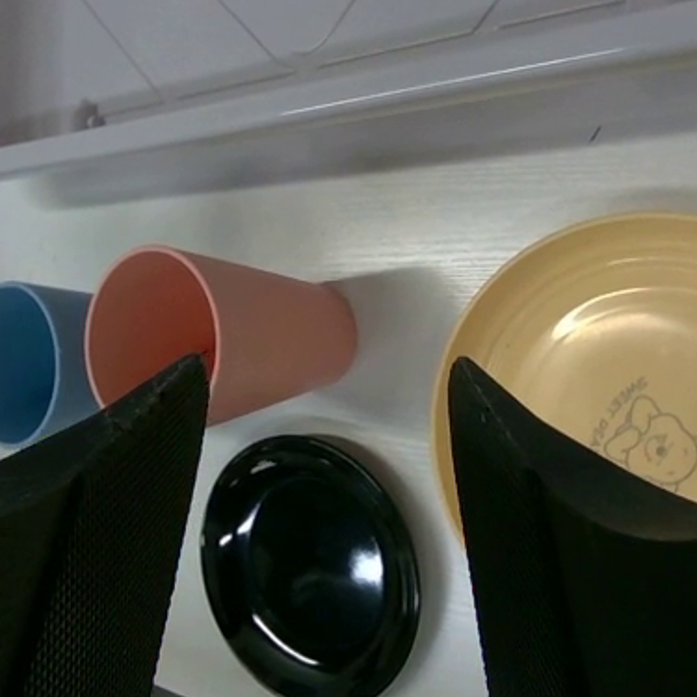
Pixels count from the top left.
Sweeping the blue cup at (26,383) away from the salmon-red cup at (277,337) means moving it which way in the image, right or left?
left

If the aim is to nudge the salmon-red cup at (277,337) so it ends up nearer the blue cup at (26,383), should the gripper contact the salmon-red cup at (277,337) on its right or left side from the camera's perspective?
right

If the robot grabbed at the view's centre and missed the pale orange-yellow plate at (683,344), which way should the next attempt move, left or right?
right

